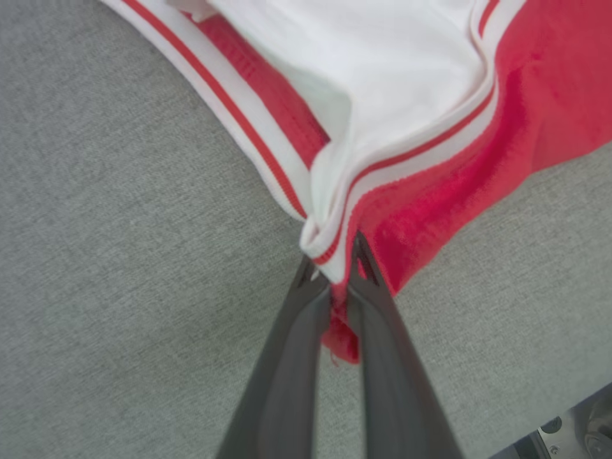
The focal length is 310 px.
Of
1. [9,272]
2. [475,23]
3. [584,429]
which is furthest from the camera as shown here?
[584,429]

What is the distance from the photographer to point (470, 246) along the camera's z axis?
0.429 feet

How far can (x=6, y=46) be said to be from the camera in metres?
0.124

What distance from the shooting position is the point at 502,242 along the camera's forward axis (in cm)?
13.1

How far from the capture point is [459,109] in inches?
4.40

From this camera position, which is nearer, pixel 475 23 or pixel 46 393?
pixel 475 23

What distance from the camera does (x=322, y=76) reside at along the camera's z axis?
112 millimetres

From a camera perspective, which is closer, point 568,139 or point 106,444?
point 568,139

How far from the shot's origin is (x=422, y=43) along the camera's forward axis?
11.1cm

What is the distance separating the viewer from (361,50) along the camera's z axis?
11.2 cm

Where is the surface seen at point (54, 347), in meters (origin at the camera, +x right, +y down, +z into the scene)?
(-0.110, 0.052, 0.141)

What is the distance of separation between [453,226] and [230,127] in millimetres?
98

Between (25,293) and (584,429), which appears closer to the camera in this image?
(25,293)

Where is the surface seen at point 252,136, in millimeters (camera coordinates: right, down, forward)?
(-21, -37, 123)

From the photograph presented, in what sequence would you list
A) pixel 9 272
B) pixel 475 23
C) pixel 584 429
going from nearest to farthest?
pixel 475 23 < pixel 9 272 < pixel 584 429

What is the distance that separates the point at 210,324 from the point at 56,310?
6.6 centimetres

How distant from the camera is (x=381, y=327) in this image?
0.070 metres

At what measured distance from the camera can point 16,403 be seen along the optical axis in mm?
146

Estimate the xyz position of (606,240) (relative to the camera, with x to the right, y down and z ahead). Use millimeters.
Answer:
(140, 5, 131)

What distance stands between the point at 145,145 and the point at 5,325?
0.103 m

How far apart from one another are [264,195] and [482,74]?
3.83 inches

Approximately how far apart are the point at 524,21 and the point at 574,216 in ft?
0.282
